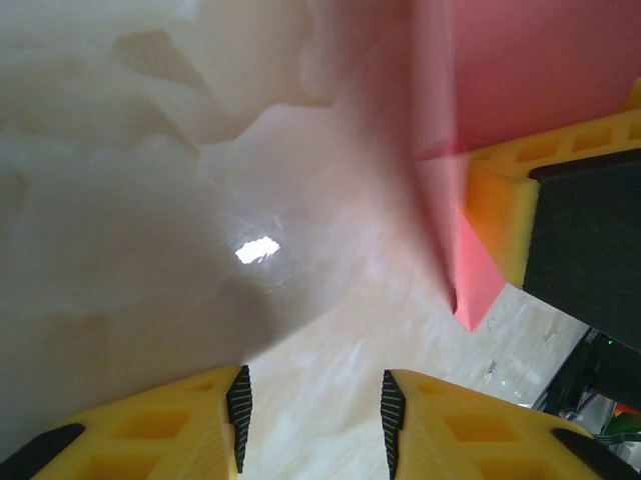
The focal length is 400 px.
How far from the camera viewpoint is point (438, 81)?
0.375 feet

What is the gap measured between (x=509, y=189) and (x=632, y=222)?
25 millimetres

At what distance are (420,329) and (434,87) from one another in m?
0.086

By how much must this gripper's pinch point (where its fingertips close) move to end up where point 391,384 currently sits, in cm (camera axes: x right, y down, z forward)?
(1.6, -0.3, -0.6)

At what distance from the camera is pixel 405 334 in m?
0.143

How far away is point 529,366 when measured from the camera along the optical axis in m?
0.278

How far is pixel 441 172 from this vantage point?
0.422ft

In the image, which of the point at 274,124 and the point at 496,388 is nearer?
the point at 274,124

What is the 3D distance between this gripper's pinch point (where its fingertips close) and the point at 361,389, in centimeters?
4.5

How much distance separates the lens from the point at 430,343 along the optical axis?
15.9cm

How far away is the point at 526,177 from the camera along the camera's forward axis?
0.302 ft

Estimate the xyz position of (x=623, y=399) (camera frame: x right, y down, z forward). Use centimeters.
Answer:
(29.4, 14.9, 37.0)

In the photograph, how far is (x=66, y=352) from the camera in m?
0.067

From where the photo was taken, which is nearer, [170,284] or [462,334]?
[170,284]

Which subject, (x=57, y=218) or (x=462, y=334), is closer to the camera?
(x=57, y=218)

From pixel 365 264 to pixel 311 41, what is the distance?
0.200ft

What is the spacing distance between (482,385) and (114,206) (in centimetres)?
21.6

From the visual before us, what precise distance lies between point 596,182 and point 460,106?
0.056 m

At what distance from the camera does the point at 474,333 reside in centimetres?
18.8

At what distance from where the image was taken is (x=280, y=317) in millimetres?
98

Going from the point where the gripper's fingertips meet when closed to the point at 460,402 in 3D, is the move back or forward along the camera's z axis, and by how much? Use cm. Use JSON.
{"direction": "back", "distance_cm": 2.1}

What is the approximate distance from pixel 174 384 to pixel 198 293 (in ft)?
0.062

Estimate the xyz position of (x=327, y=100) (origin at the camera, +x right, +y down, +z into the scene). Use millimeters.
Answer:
(3, -32, 89)

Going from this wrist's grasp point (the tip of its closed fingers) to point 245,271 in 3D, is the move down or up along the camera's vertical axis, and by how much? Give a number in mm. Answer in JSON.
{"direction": "up", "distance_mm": 28}

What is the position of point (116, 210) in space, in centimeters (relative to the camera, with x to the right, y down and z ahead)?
(-3.3, -0.6, 6.6)

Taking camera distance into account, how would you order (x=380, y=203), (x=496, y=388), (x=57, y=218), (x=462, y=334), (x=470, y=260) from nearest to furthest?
(x=57, y=218)
(x=380, y=203)
(x=470, y=260)
(x=462, y=334)
(x=496, y=388)

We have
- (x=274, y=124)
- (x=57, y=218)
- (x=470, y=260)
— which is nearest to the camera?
(x=57, y=218)
